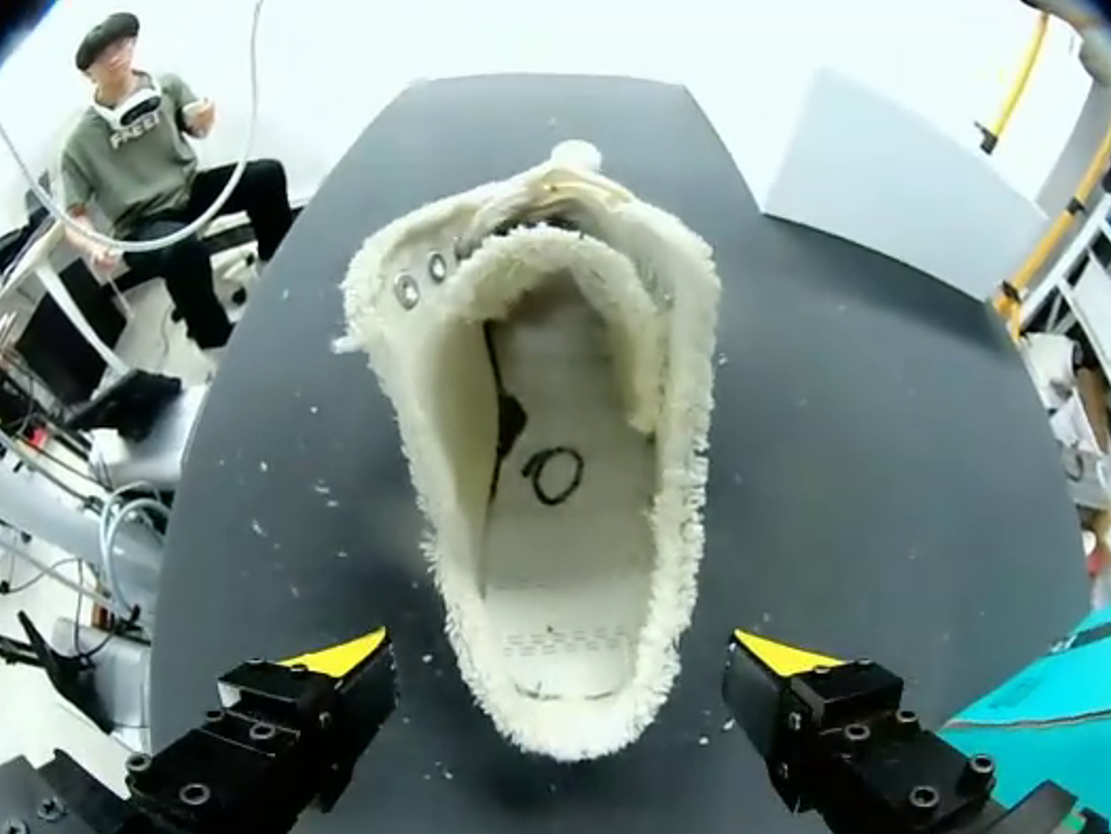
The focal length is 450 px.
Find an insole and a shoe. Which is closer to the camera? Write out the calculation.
Insole: pixel (570, 532), depth: about 16.1 cm
Shoe: pixel (489, 291), depth: about 10.7 cm
Compare the depths: 10.7 < 16.1
Closer to the camera: shoe
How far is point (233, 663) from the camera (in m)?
0.142
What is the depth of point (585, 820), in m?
0.130
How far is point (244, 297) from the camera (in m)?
1.171
